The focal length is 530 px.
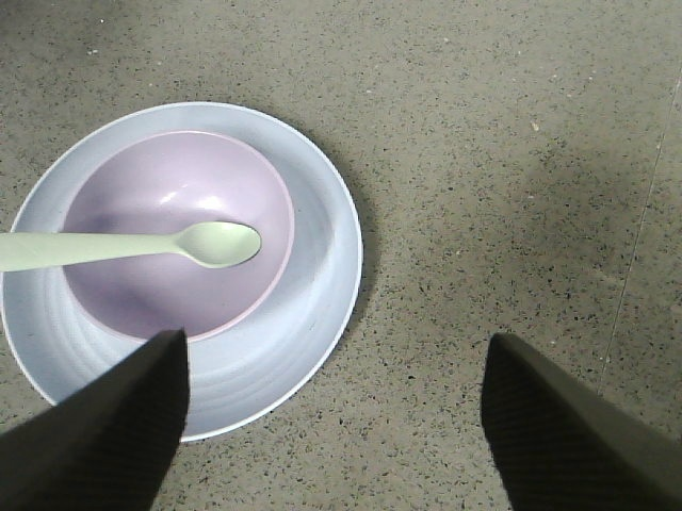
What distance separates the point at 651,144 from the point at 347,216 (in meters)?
0.239

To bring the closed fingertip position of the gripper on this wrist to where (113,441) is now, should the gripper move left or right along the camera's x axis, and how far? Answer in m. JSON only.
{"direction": "left", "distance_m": 0.035}

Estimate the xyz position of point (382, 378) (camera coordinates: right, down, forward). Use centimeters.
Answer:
(2.5, 8.7, 32.6)

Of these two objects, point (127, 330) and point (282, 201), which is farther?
point (282, 201)

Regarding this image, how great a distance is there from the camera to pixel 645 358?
332 millimetres

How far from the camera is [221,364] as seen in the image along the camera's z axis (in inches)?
12.69

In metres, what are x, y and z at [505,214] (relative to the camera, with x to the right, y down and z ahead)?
(0.115, -0.016, 0.371)

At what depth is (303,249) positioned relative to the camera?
34.9cm

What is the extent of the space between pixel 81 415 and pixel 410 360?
10.54 inches

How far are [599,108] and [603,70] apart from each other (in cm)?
3.7

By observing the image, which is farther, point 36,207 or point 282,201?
point 36,207

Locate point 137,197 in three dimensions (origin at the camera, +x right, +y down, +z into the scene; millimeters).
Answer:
(-131, -26, 342)

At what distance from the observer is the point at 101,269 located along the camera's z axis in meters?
0.310

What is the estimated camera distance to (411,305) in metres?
0.345

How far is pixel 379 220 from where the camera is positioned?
36.9cm

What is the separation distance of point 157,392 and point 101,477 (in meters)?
0.021

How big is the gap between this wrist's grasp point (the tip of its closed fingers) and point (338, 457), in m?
0.211

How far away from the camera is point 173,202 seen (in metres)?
0.352

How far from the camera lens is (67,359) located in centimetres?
31.5

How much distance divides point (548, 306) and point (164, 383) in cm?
29.6

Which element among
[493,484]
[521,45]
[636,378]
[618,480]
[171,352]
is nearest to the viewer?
[618,480]

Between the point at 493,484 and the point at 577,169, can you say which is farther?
the point at 577,169

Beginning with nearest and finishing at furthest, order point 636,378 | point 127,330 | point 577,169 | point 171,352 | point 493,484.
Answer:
point 171,352, point 127,330, point 493,484, point 636,378, point 577,169

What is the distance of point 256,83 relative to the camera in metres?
0.417

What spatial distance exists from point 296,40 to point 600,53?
244 mm

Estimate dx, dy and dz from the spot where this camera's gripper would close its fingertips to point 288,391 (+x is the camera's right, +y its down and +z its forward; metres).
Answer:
(-0.030, 0.056, 0.178)

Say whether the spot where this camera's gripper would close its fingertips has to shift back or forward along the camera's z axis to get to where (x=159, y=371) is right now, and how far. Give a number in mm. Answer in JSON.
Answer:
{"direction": "back", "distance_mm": 22}
